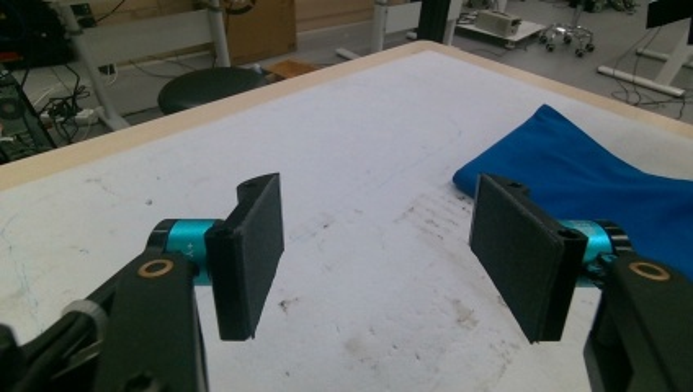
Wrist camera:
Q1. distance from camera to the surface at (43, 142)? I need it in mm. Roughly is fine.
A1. 1344 millimeters

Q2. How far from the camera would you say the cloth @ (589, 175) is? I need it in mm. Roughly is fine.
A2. 342 millimeters

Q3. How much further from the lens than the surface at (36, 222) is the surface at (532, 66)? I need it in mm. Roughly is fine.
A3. 2070 millimeters

